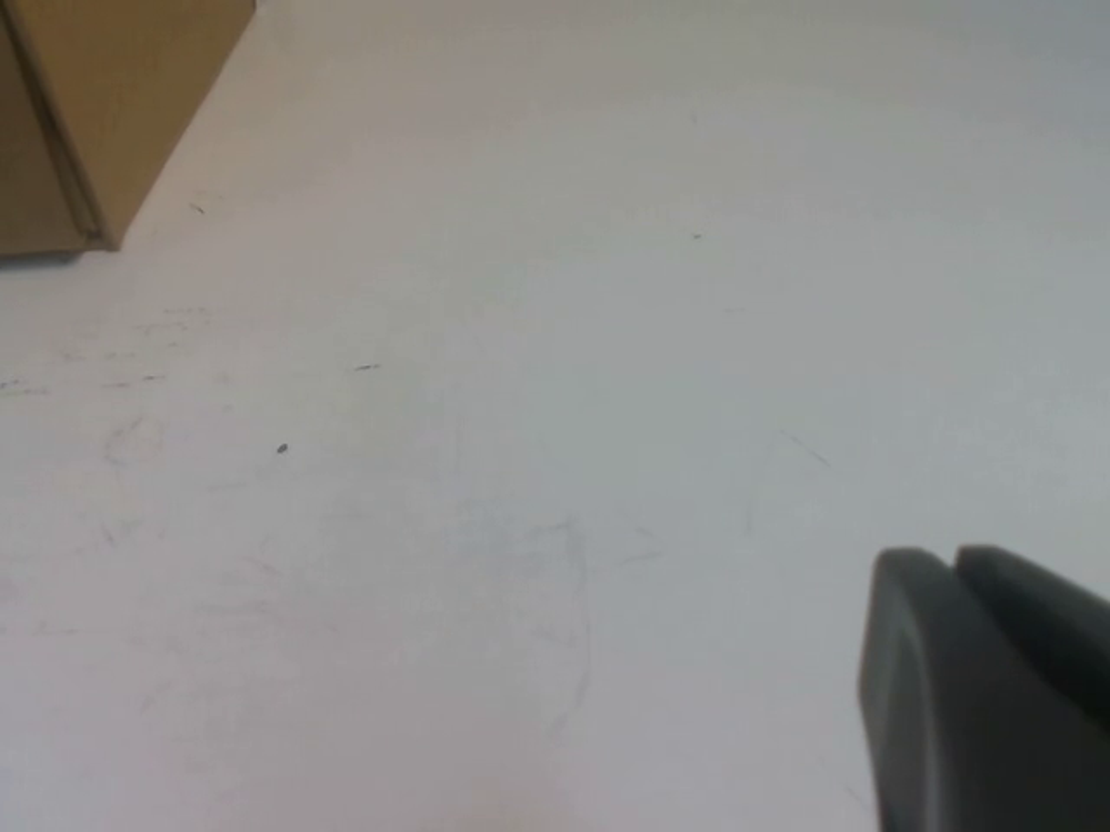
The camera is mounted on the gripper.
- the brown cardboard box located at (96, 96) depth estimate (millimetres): 449
